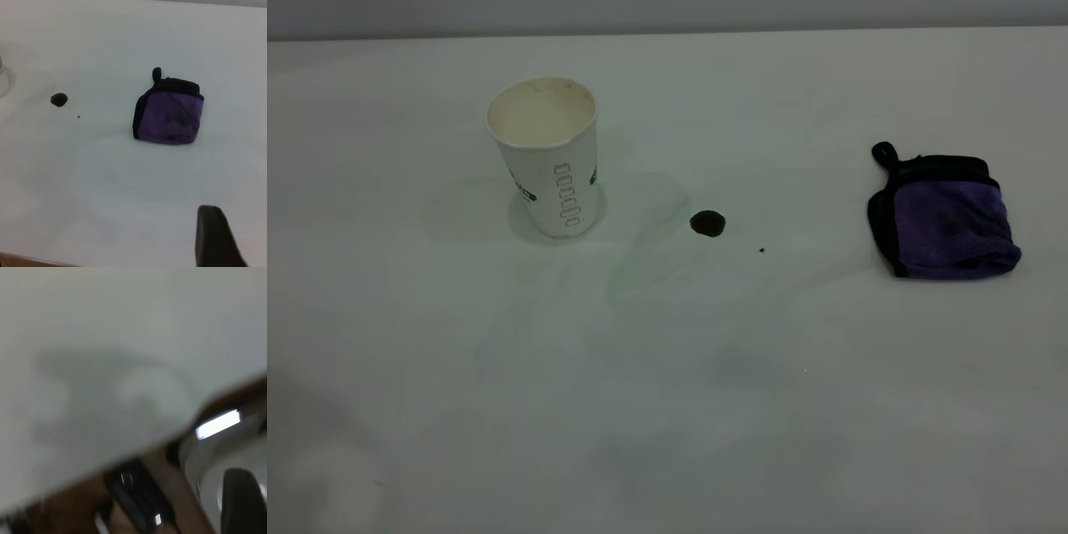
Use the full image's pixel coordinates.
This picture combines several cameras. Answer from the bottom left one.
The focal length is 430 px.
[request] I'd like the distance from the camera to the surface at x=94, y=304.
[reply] 18.2 in
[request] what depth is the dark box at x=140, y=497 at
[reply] 51.4 in
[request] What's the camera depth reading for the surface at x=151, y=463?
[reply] 55.3 in
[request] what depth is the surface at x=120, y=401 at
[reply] 18.7 in
